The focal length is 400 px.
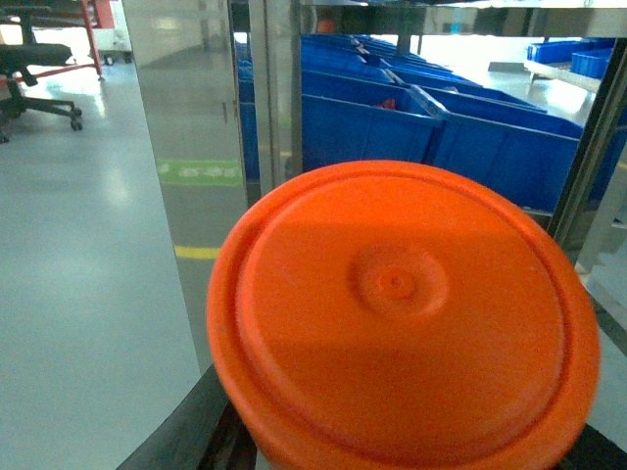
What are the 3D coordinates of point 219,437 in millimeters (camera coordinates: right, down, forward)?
(-17, 33, 66)

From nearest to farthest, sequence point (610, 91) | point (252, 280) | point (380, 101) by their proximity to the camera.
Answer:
point (252, 280), point (610, 91), point (380, 101)

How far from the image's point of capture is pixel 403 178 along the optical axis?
6.7 centimetres

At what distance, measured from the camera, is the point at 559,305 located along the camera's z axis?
0.210ft

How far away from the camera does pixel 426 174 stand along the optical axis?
0.223 ft

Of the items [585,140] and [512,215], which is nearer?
[512,215]

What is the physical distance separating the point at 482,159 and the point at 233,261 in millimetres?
872

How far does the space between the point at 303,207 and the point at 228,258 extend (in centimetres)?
1.5

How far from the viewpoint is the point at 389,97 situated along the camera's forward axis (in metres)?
1.06

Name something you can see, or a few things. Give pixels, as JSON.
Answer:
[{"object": "office chair", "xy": [39, 55]}, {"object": "orange round capacitor", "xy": [397, 314]}]

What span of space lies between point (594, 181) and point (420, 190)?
847 mm

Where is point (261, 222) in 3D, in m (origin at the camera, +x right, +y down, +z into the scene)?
(-0.010, -0.003, 0.065)

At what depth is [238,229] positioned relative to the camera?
0.215ft

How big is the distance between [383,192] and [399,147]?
78.3 centimetres

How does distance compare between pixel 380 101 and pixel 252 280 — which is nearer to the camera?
pixel 252 280

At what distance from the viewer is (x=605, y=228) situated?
750 mm

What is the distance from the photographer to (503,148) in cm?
82.6

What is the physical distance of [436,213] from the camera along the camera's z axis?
6.5 centimetres
